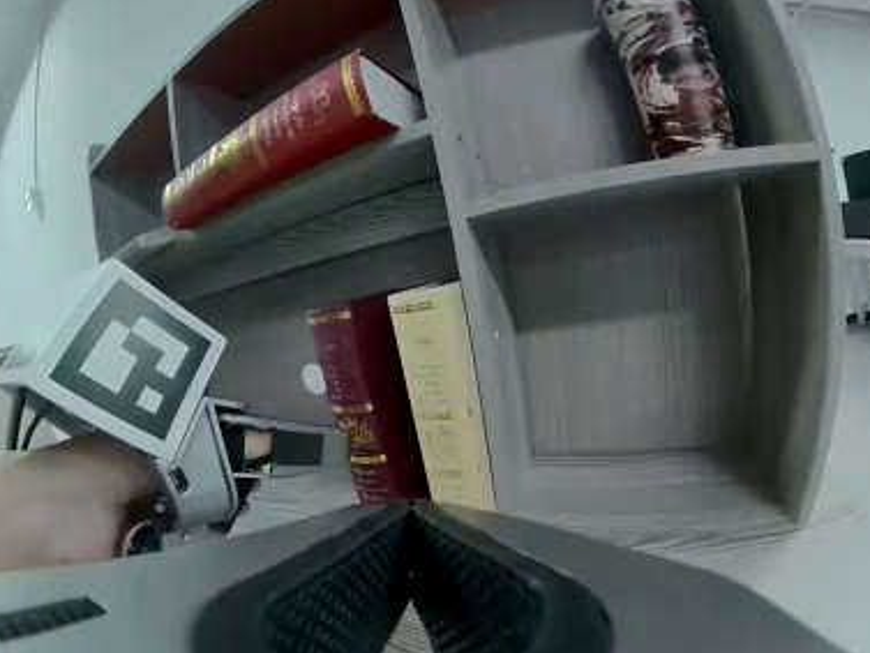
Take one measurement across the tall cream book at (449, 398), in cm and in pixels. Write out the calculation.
Physical span ≈ 4.7 cm
Edge pixels: (412, 405), (478, 394)
Apparent span = √((478 − 412)² + (405 − 394)²) = 67 px
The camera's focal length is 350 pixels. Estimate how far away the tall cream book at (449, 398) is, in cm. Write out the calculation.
Depth = focal length × physical span ÷ apparent span = 350 × 4.7 ÷ 67 = 24.6 cm
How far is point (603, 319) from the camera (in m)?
0.326
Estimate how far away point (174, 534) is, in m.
0.118
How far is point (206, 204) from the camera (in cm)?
29.0
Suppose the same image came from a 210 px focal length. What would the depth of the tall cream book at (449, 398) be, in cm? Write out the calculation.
Depth = focal length × physical span ÷ apparent span = 210 × 4.7 ÷ 67 = 14.7 cm
